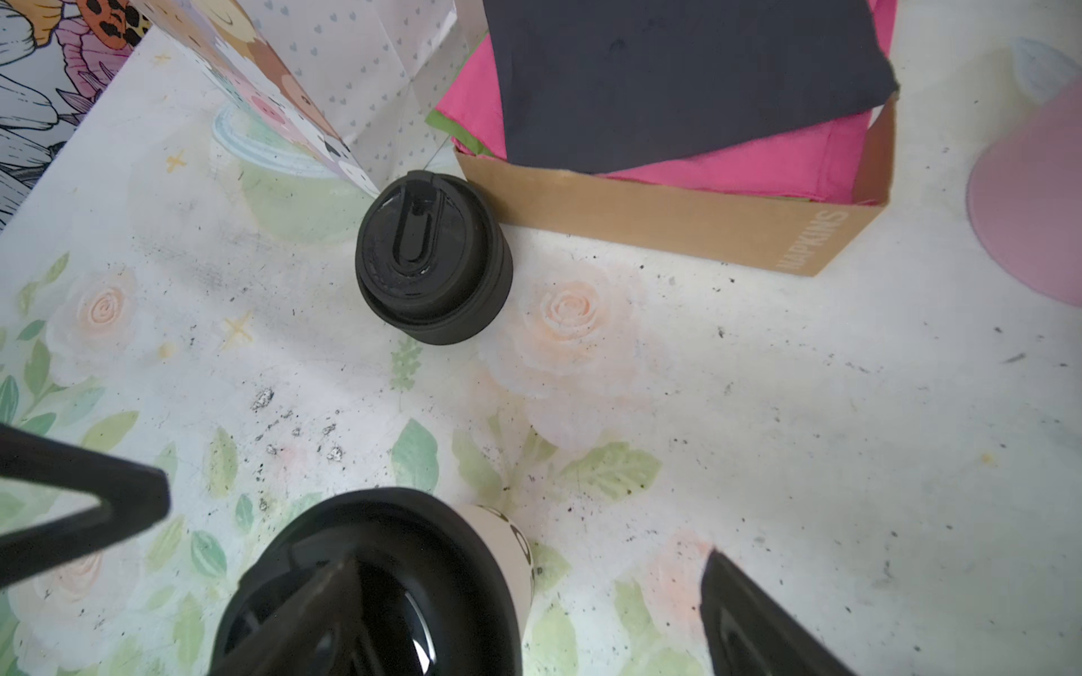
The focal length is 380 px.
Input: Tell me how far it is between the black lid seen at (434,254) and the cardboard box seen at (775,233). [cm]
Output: 17.3
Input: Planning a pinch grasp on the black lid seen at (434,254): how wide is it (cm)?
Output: 8.9
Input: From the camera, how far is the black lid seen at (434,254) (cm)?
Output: 20.2
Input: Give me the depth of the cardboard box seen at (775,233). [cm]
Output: 18.5
